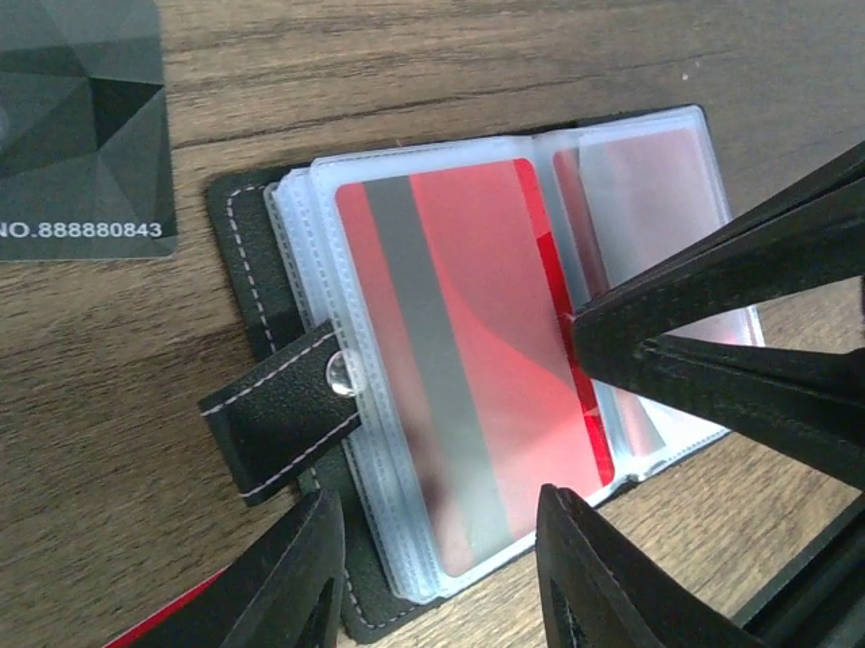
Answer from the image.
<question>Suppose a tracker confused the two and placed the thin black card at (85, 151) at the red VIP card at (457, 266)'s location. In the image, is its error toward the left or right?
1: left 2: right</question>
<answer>2</answer>
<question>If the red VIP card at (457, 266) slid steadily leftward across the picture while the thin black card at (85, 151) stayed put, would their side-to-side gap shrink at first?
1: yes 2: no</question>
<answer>1</answer>
